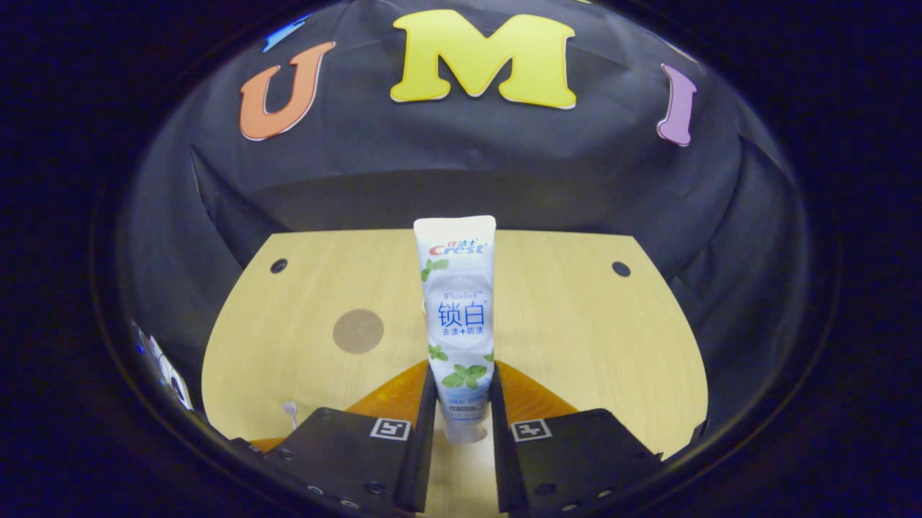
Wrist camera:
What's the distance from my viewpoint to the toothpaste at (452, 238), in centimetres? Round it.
Maybe 11 cm.

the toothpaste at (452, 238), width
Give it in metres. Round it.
roughly 0.03 m

